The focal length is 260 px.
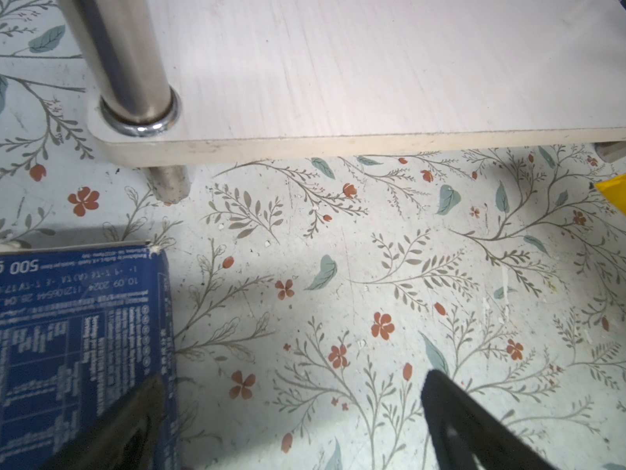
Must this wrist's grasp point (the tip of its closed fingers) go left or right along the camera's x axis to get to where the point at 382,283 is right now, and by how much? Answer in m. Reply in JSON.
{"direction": "right", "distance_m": 0.055}

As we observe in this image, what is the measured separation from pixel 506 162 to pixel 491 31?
112 mm

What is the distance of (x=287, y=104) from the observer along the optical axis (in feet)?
0.426

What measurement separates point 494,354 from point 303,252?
14.9cm

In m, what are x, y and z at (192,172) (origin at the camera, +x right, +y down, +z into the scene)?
(-0.082, -0.039, 0.171)

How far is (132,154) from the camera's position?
0.343ft

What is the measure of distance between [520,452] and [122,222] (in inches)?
7.44

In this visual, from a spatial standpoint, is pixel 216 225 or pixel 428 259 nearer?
pixel 216 225

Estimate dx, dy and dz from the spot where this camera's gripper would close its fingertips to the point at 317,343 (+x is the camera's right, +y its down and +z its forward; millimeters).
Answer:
(9, 11, 64)

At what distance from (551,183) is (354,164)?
0.213m

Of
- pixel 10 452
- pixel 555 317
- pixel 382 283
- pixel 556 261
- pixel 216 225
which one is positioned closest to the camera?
pixel 10 452

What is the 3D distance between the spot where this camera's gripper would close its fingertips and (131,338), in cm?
7.0

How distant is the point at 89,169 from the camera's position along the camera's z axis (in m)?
0.151

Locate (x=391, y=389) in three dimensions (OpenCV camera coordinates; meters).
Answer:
(0.047, 0.088, 0.164)

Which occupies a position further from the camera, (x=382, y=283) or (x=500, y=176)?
(x=500, y=176)

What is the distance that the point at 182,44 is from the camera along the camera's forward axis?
4.86 inches

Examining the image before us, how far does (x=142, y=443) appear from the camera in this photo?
0.256 feet

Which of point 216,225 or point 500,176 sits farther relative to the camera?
point 500,176

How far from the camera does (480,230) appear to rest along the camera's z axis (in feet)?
0.756

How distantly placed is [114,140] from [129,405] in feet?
0.294

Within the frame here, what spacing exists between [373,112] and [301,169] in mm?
69

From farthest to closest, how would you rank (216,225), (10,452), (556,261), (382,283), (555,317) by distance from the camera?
(556,261) > (555,317) > (382,283) > (216,225) > (10,452)

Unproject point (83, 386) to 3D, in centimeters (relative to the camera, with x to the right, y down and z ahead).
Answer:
(-8.7, 5.4, 9.3)

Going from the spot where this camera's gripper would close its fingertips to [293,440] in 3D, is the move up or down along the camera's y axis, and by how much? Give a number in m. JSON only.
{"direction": "down", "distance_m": 0.051}

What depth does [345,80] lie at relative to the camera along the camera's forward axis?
148 mm

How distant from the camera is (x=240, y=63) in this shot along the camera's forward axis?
0.130 m

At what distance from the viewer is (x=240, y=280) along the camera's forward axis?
0.516 ft
